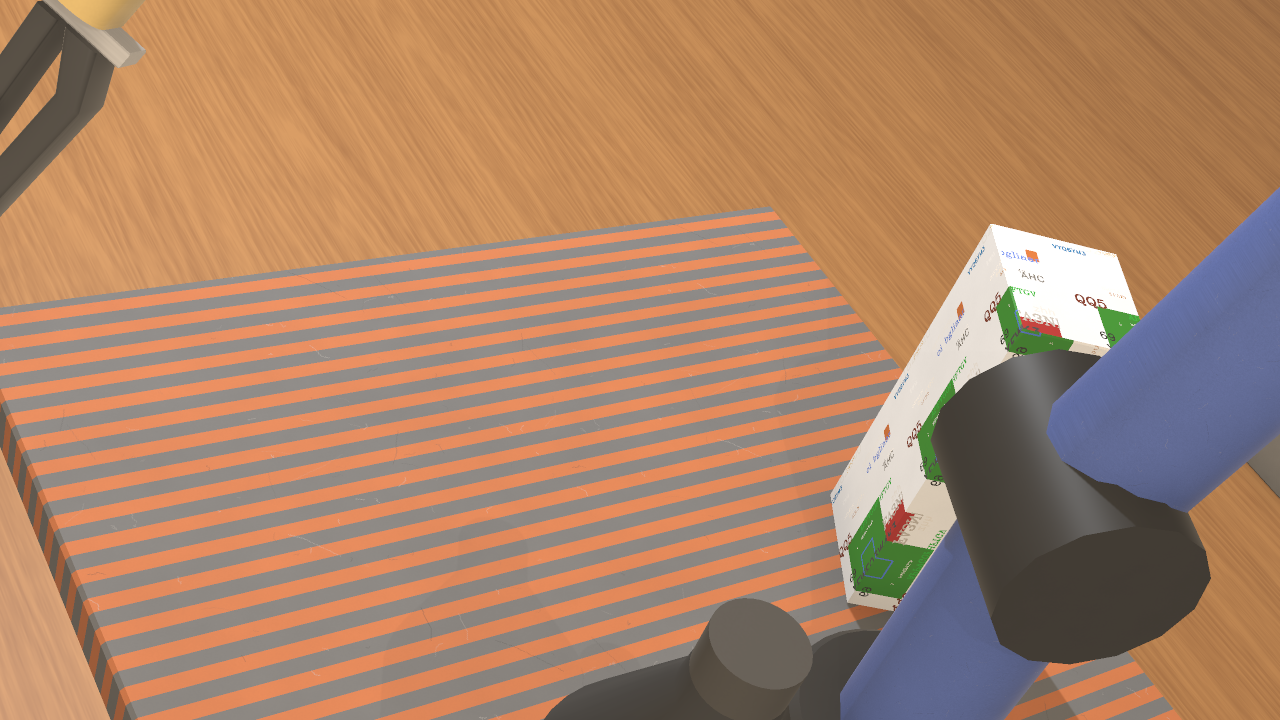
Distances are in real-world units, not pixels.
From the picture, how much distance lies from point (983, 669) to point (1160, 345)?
0.567ft

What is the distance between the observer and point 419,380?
948 millimetres

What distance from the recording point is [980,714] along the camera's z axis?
0.78 metres

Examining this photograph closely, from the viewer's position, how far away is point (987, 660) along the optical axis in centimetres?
75.1

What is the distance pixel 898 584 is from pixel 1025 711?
0.307 ft

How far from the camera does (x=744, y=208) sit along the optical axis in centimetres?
245.0

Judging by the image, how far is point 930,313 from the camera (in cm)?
241.3

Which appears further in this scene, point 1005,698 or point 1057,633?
point 1005,698

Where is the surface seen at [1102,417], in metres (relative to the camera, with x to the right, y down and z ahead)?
(0.181, 0.022, 0.681)

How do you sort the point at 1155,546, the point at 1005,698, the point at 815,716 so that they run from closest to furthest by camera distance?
the point at 1155,546 → the point at 1005,698 → the point at 815,716

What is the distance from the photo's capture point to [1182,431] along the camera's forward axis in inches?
26.09

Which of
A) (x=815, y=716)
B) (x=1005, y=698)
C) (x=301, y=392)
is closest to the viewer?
(x=1005, y=698)

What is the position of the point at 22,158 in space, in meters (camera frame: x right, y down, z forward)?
(-0.185, -0.060, 0.521)

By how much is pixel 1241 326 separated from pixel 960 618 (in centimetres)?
18.3

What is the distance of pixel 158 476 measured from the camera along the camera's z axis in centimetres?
84.5

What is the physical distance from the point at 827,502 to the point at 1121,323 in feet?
0.72

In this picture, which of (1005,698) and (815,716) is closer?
(1005,698)

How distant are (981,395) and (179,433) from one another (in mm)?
397

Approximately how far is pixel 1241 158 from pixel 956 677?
2.50m

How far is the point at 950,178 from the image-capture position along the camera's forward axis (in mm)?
2681

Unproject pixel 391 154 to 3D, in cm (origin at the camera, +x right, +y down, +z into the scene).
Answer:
(-32.5, -26.9, 228.2)

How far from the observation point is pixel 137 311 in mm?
918
